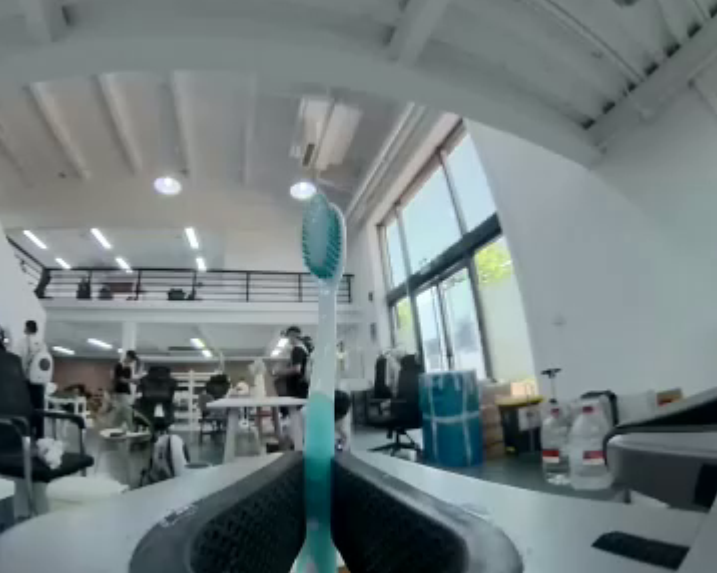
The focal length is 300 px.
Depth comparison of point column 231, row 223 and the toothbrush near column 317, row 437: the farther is point column 231, row 223.
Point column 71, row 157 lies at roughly 4.10 m from the camera.
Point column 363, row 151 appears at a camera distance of 5.64 m.
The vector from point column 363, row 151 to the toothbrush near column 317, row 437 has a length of 6.15 m.
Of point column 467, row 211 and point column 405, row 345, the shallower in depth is point column 467, row 211.
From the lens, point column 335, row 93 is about 4.44 m away.
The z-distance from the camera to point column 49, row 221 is 4.37 m.
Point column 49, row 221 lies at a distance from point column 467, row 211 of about 7.89 m.
